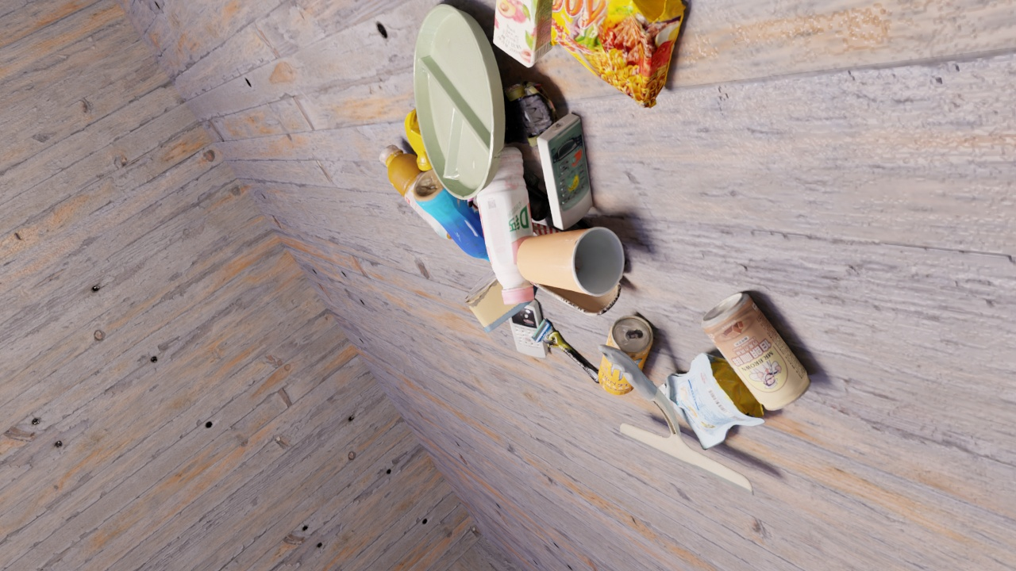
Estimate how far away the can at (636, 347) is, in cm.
100.9
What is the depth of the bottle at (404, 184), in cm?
119.3
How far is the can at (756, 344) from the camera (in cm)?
75.8
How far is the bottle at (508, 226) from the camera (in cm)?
93.3
